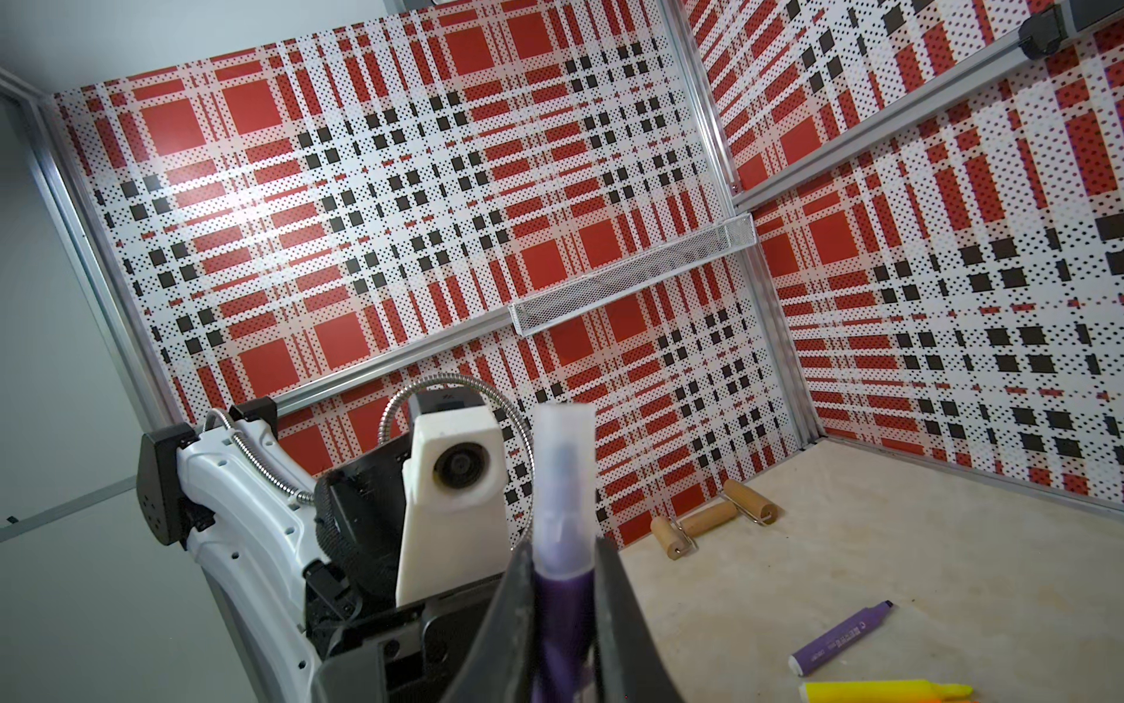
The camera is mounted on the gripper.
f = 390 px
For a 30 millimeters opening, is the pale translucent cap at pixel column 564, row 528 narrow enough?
Yes
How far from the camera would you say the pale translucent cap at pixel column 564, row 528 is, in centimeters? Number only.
9.0
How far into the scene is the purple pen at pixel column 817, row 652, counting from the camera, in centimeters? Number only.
37.3
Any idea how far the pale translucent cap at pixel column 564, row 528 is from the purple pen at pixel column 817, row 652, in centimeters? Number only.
43.8
